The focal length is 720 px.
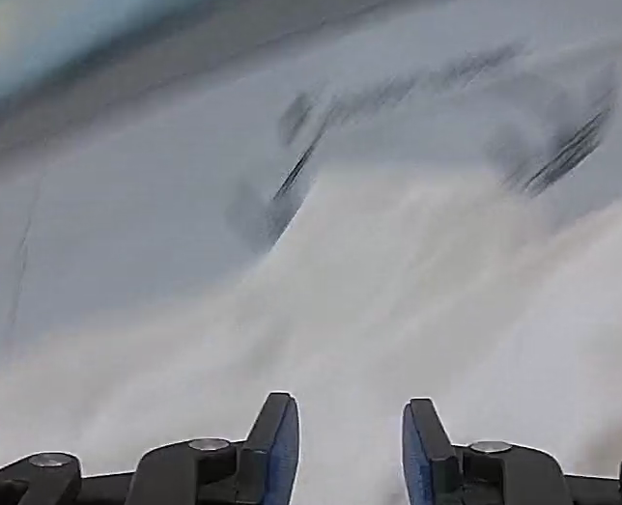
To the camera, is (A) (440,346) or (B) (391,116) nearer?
(A) (440,346)

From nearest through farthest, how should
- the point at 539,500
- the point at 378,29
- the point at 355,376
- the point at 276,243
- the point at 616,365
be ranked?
the point at 539,500
the point at 616,365
the point at 355,376
the point at 276,243
the point at 378,29

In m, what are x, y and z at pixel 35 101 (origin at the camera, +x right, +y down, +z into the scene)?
(-0.196, -0.105, 0.479)

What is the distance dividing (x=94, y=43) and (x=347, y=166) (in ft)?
0.823

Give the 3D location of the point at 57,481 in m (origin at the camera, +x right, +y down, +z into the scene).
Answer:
(-0.032, 0.029, 0.084)

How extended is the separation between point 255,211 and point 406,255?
8.2cm

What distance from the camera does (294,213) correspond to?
1.092 feet

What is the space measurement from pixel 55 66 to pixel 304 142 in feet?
0.779

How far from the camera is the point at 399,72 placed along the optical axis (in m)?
0.368

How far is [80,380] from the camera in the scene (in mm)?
315

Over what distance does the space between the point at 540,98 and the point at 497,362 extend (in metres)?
0.139

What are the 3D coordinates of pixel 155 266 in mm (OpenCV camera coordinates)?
(-75, 7, 343)

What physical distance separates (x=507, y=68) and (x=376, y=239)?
0.118 m

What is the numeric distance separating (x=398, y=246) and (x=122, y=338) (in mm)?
131

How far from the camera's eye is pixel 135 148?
40.4cm

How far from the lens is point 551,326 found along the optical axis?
256 mm

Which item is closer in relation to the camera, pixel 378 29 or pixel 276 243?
pixel 276 243

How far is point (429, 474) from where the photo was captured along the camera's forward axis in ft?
0.321

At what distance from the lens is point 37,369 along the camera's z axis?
0.328 m

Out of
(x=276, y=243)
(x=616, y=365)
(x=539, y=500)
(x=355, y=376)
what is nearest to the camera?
(x=539, y=500)

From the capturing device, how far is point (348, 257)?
12.09 inches

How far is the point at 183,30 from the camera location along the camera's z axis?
46.6cm
